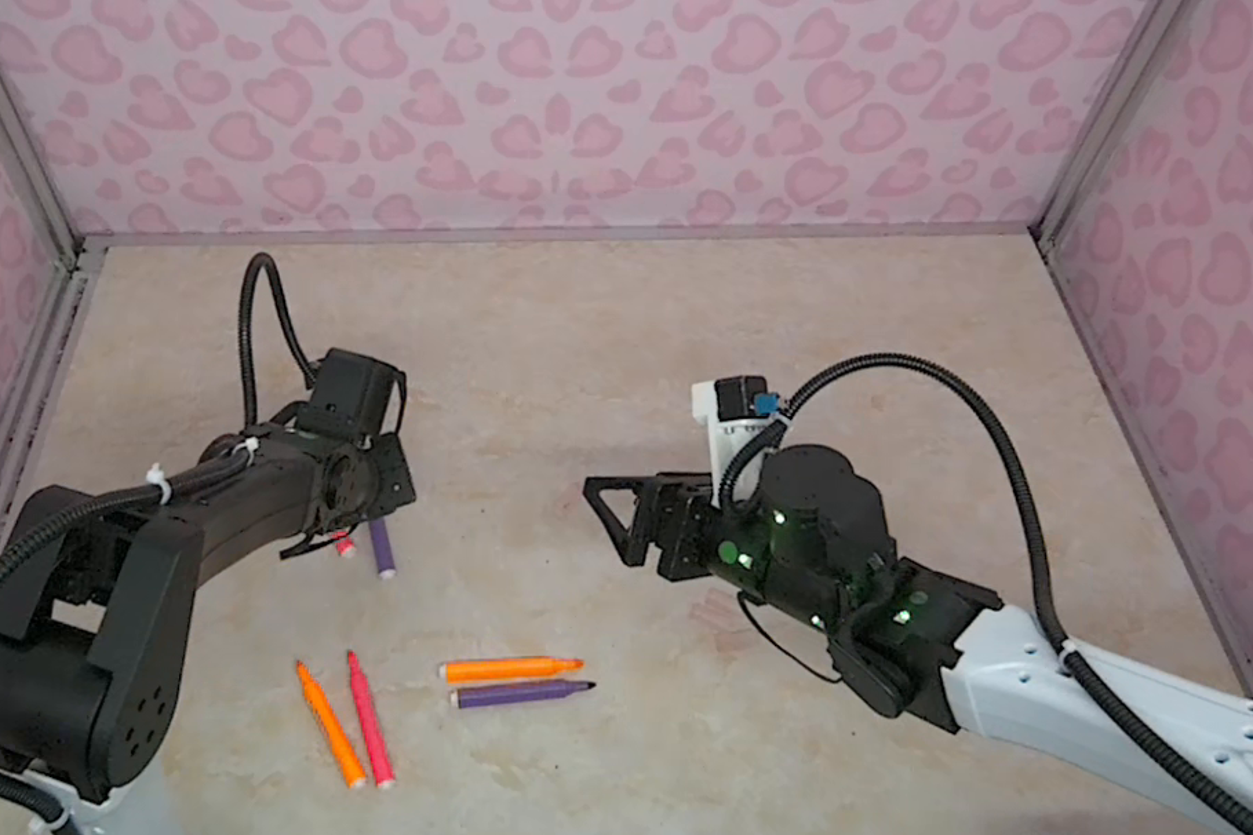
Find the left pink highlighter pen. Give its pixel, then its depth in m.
(364, 702), 0.874 m
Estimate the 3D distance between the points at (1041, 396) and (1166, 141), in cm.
29.0
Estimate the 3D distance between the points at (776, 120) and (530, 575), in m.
0.57
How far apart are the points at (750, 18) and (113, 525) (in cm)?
80.6
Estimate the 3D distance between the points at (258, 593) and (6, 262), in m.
0.51
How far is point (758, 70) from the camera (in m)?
1.10
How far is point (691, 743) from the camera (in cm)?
85.9
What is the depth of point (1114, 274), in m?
1.15
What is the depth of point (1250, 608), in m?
0.96
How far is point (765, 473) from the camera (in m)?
0.64
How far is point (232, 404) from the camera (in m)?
1.09
